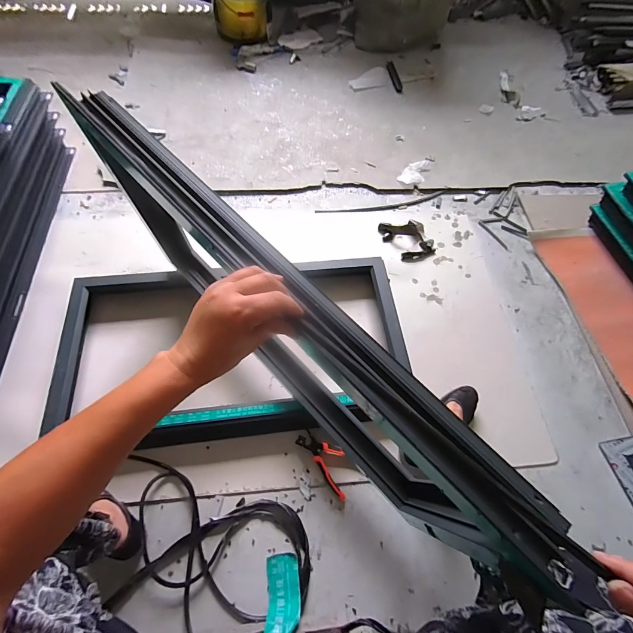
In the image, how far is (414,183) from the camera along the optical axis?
4.123 feet

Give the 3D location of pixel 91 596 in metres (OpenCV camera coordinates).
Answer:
(-0.276, 0.342, 0.408)

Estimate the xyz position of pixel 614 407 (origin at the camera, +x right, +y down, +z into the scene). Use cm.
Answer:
(82.2, 25.0, 91.9)

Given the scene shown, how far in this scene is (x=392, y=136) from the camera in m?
1.383

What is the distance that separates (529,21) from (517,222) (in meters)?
1.659

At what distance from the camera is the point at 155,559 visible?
697 millimetres

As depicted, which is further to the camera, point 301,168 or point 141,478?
point 301,168

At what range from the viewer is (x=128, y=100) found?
1385 mm

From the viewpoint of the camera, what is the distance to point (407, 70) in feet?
5.283

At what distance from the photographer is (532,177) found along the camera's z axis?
1306 millimetres

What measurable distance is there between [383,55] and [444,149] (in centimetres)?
71.4

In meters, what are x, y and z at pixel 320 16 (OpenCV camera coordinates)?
(0.024, -1.592, 1.770)

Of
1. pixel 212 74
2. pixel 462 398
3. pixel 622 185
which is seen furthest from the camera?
pixel 212 74

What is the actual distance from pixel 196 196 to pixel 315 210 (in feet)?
2.586

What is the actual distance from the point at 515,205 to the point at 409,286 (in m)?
0.593

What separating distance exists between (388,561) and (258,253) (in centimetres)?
72.0

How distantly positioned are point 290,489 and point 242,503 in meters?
0.112

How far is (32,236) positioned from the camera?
98.0 centimetres

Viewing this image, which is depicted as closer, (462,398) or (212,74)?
(462,398)

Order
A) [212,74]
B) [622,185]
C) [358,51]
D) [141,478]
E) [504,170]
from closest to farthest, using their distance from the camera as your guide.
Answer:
1. [141,478]
2. [622,185]
3. [504,170]
4. [212,74]
5. [358,51]

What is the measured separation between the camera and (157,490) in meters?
0.744

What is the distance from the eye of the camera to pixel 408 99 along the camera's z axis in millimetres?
1512

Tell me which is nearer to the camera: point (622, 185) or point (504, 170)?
point (622, 185)
